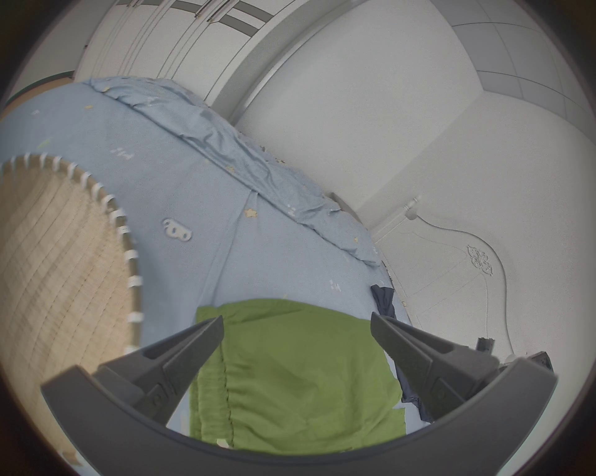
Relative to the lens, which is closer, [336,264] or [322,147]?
[336,264]

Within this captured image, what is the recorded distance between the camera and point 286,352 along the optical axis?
0.645 ft

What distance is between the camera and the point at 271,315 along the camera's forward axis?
22.4cm

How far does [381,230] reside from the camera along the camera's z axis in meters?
1.310

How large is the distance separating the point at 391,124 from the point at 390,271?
1355mm

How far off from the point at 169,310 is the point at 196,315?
37 millimetres

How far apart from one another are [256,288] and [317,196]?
54.0 centimetres

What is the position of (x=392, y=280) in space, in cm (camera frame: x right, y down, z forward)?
(67.2, 29.9, 102.5)

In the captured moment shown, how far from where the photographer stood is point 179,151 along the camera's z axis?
32.7 cm

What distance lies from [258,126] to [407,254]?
156.2 cm

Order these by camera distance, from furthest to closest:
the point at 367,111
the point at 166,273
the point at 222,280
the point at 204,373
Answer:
the point at 367,111 → the point at 222,280 → the point at 166,273 → the point at 204,373

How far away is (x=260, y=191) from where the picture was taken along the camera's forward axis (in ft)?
1.561

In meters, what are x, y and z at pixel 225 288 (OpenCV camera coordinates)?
(-0.104, 0.072, 0.217)

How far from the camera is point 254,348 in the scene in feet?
0.557

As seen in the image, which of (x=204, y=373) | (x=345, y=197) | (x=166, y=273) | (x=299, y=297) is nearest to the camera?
(x=204, y=373)

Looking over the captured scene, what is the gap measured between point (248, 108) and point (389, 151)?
54.43 inches

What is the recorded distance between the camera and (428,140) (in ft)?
4.111

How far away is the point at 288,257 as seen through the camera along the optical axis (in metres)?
0.378

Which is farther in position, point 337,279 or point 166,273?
point 337,279

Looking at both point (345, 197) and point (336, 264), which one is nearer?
point (336, 264)

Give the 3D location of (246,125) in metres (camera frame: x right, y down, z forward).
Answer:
(-0.436, -0.963, 1.172)

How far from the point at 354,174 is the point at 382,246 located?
785 mm

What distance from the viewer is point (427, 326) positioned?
0.696 meters
